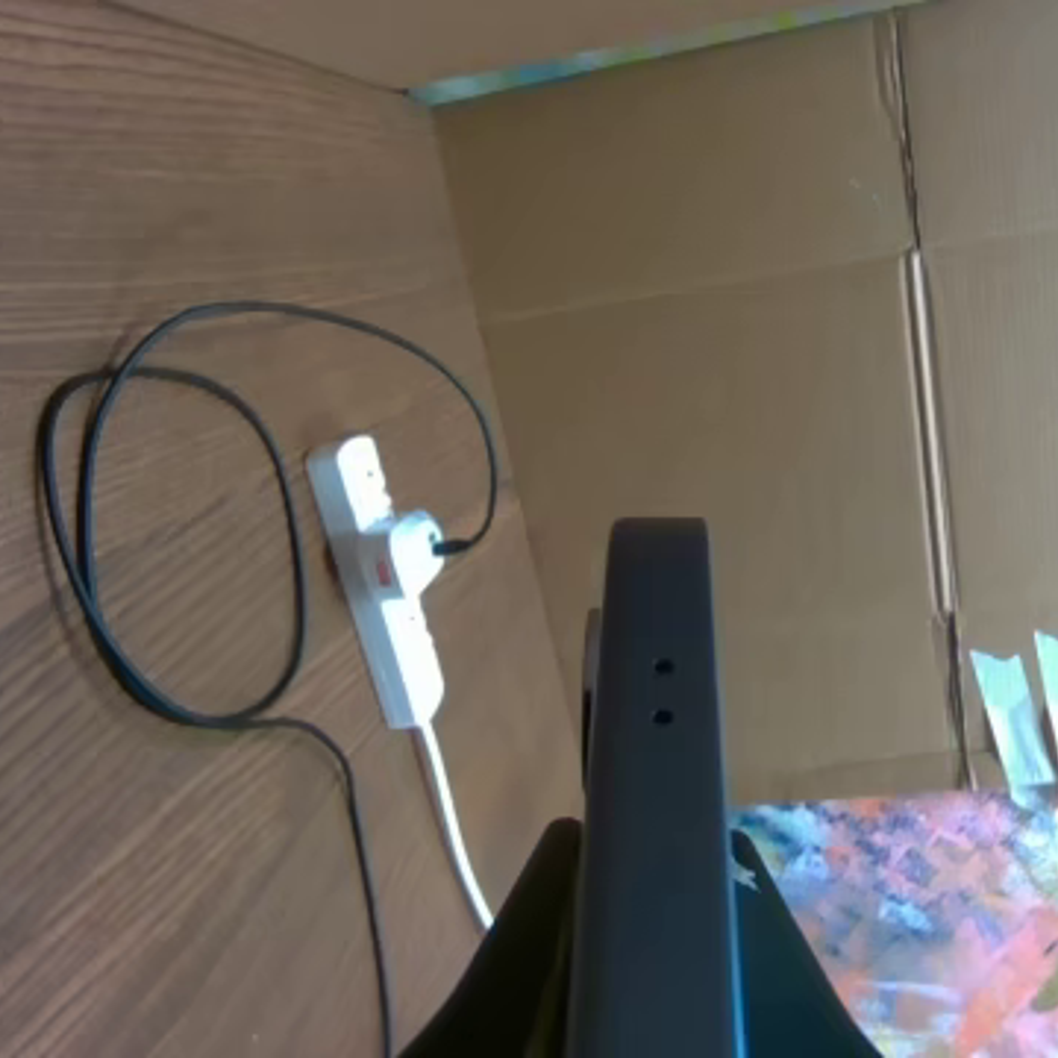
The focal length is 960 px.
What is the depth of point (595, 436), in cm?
100.7
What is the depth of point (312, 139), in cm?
68.3
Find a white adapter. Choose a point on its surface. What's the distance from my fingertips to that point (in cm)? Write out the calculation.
Where the fingertips would meet: pixel (654, 868), depth ≈ 9.5 cm
White adapter: pixel (389, 562), depth ≈ 61.9 cm
Ahead = object depth - fingertip depth = 61.9 - 9.5 = 52.4 cm
Right of the fingertips ≈ -17.7 cm
Down from the fingertips ≈ -1.3 cm
Distance = √(ahead² + right² + down²) = √(52.4² + (-17.7)² + (-1.3)²) = 55.3 cm
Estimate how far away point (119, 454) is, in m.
0.452
